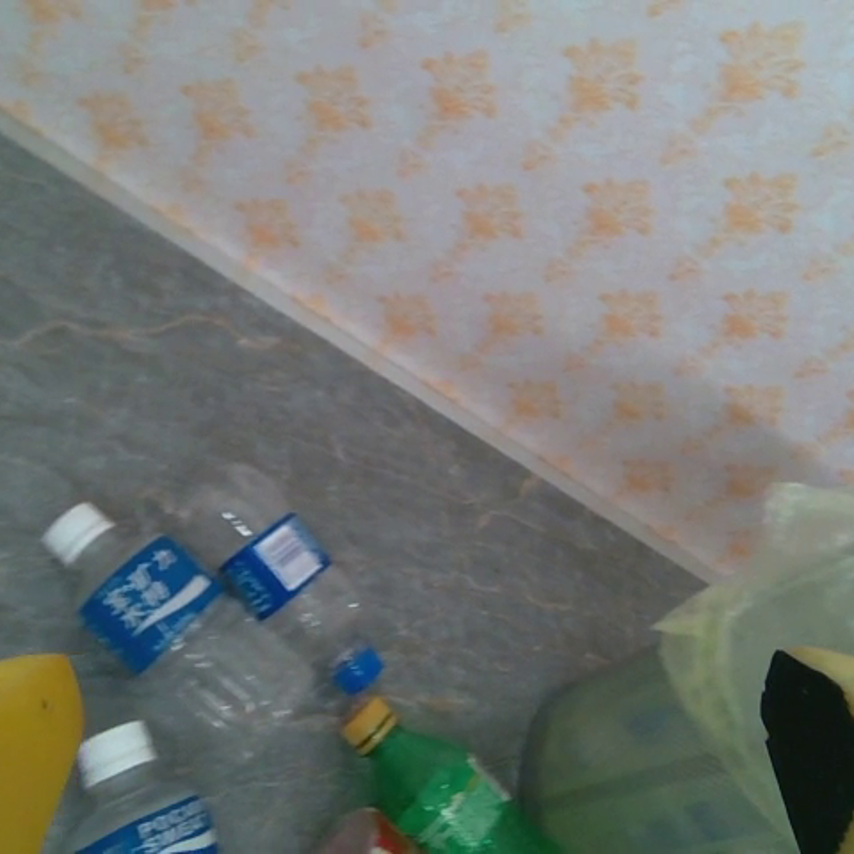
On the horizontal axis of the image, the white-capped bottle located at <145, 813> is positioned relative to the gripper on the left.
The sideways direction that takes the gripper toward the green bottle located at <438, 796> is right.
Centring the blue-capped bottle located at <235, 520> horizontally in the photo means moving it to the right.
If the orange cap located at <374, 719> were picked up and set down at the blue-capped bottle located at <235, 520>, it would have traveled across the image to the left.
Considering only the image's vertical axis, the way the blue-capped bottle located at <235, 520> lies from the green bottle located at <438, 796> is up.
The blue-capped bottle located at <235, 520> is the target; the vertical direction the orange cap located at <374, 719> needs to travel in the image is up.
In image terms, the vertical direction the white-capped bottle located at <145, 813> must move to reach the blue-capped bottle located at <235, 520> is up.
